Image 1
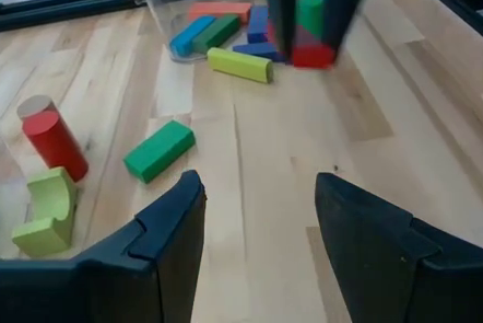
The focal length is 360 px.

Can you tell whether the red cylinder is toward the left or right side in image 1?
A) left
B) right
A
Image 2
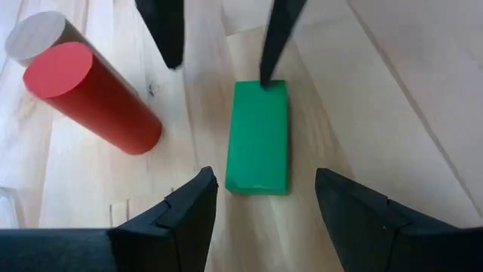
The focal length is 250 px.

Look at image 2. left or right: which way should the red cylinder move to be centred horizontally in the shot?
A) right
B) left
A
